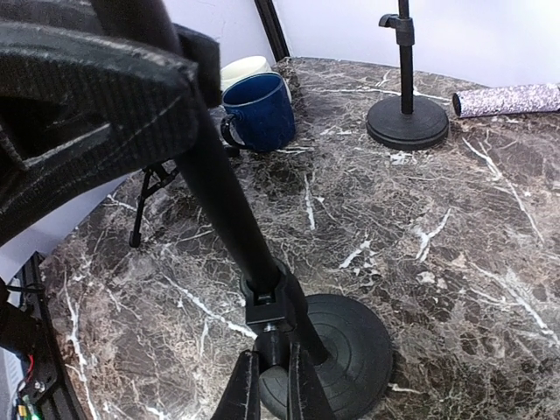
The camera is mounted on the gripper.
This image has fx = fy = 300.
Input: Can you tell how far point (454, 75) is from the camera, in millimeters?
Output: 434 mm
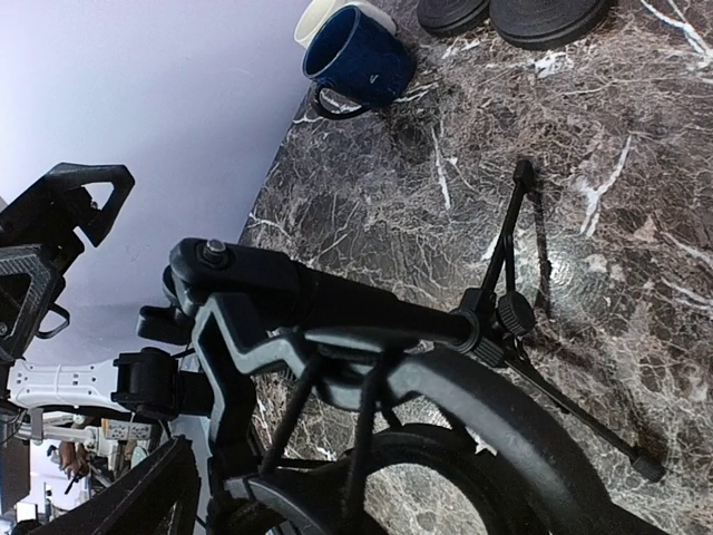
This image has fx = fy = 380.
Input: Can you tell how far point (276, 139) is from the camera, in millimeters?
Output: 605 mm
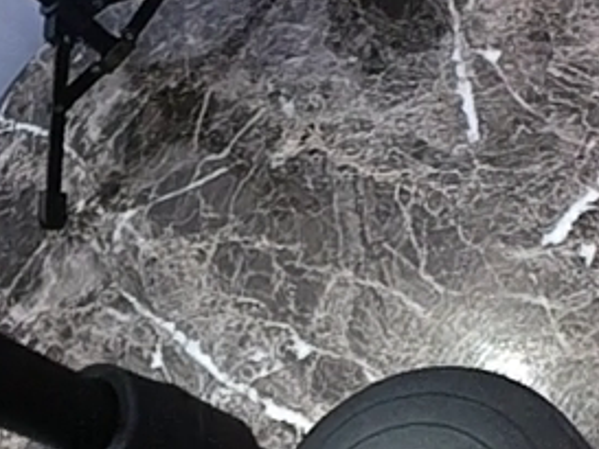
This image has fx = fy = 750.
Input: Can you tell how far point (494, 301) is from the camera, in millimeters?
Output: 246 mm
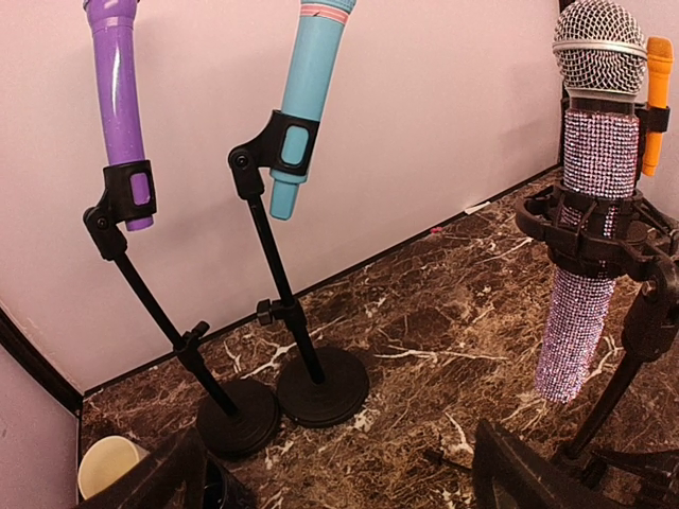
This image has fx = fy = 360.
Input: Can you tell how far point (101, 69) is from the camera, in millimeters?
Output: 226 mm
